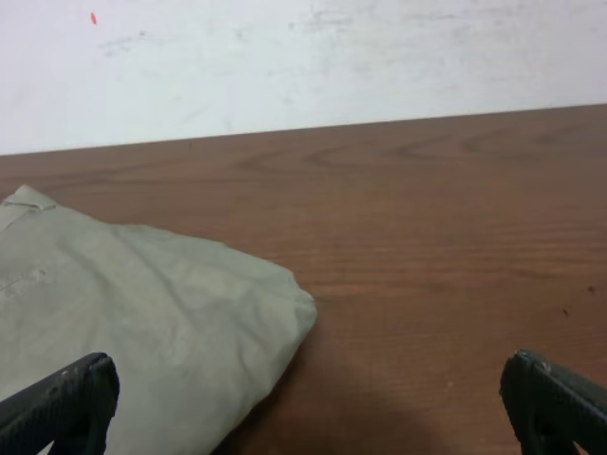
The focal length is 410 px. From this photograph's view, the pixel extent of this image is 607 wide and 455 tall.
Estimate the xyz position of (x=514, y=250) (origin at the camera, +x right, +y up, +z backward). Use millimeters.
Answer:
(189, -21, -364)

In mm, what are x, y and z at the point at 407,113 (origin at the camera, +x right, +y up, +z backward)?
(155, 170, -605)

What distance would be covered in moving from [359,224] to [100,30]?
40.3 cm

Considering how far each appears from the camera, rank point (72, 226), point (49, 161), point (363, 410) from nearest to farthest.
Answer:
point (363, 410)
point (72, 226)
point (49, 161)

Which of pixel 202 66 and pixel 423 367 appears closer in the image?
pixel 423 367

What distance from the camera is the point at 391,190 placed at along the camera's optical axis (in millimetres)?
457

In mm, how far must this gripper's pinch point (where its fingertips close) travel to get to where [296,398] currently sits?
184

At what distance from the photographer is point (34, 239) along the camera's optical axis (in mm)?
286

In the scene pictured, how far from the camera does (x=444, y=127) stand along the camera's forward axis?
0.59 m

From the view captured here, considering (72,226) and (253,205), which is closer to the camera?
(72,226)

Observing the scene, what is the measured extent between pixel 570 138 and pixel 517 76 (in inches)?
4.78

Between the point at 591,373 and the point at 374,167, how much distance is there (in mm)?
311

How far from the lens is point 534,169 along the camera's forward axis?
18.68 inches

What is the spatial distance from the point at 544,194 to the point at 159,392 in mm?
421

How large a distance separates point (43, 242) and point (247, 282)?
14.8 cm

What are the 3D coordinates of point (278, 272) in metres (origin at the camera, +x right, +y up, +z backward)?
(-0.017, -0.032, -0.295)

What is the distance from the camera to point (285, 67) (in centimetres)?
55.3

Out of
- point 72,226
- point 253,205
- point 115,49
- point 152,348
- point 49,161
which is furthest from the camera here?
point 49,161

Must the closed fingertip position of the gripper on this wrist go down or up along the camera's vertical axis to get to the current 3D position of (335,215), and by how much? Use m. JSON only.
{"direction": "up", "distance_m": 0.046}

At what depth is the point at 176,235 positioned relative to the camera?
30.7cm

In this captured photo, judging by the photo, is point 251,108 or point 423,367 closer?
point 423,367

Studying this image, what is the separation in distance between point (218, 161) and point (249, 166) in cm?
4.6

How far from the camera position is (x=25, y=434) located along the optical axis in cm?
6.7

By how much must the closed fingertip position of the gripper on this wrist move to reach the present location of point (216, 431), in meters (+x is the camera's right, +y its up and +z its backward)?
(-0.041, -0.062, -0.097)

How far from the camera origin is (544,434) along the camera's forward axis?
0.08 meters

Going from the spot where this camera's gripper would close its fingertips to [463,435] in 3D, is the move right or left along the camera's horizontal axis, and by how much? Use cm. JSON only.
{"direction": "right", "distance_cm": 9.3}

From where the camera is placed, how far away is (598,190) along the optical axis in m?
0.43
